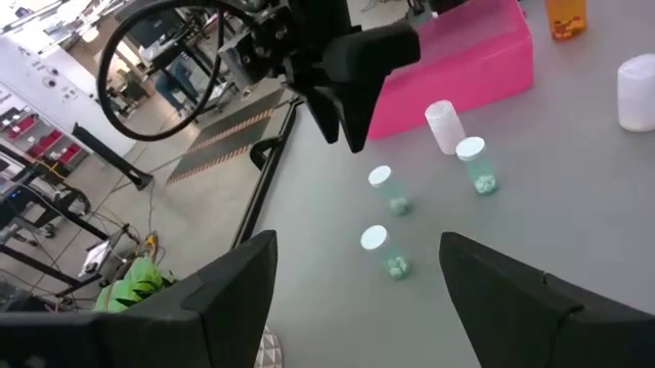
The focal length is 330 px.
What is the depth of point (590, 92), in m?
0.35
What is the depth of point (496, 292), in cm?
7.7
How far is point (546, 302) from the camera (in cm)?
6.2
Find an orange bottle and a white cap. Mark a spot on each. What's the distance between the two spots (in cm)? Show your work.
Orange bottle: at (569, 19), depth ~ 40.8 cm
White cap: at (469, 148), depth ~ 30.9 cm
Offset across the image ~ 24.1 cm
Depth offset = 40.8 - 30.9 = 9.9 cm
Total distance = sqrt(offset across the image**2 + depth offset**2) = sqrt(24.1**2 + 9.9**2) = 26.1 cm
